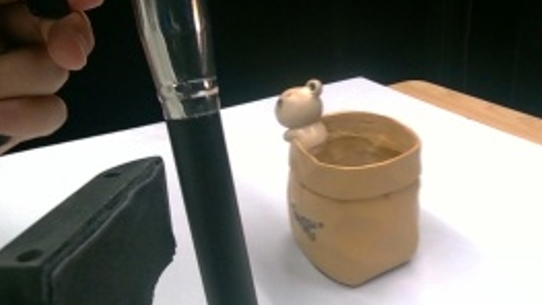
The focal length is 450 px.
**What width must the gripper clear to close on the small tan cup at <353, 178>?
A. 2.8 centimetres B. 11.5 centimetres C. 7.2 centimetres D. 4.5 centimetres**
C. 7.2 centimetres

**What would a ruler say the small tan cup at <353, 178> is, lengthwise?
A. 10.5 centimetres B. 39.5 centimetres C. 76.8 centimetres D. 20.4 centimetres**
A. 10.5 centimetres

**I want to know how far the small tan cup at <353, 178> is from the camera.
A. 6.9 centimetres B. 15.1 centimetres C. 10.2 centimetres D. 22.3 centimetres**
D. 22.3 centimetres

